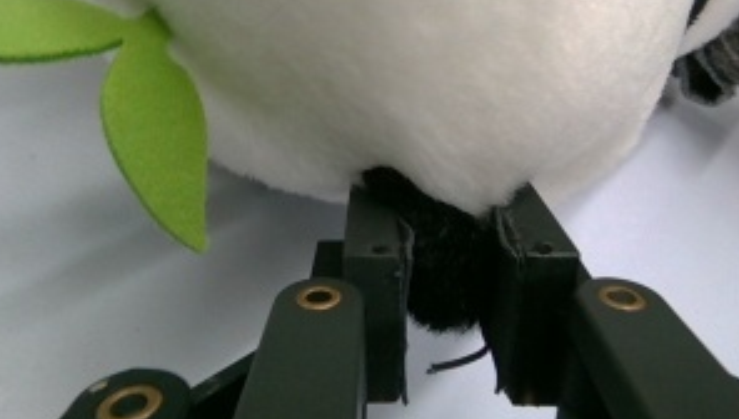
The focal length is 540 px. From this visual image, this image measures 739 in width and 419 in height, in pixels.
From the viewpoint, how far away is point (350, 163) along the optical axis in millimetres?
92

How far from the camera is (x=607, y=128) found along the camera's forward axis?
0.092 metres

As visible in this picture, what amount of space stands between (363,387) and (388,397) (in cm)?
2.3

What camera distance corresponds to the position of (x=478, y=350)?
152 millimetres

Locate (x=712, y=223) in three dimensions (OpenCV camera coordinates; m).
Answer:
(0.149, 0.006, 0.229)

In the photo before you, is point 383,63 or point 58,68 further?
point 58,68

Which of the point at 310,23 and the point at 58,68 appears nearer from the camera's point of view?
the point at 310,23

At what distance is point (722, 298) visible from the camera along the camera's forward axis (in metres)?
0.208

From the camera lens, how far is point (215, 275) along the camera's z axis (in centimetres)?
13.3

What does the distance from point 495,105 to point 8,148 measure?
11.1 cm

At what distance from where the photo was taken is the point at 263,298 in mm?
135

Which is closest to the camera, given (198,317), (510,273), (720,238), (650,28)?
(510,273)

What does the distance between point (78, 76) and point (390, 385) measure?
11.6 cm

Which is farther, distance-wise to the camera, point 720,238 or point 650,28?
point 720,238

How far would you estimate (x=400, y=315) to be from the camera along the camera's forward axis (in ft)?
0.256

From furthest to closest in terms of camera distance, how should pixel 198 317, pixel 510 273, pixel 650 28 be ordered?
pixel 198 317, pixel 650 28, pixel 510 273

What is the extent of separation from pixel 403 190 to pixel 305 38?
3.1 centimetres

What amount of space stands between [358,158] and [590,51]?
4.7 cm

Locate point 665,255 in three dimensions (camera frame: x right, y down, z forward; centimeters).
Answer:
(11.4, 1.8, 20.5)

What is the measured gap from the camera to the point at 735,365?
193mm

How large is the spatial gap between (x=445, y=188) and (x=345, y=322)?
0.029 meters

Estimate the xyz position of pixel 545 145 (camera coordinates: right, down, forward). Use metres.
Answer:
(0.028, -0.010, 0.085)

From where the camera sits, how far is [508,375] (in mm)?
82
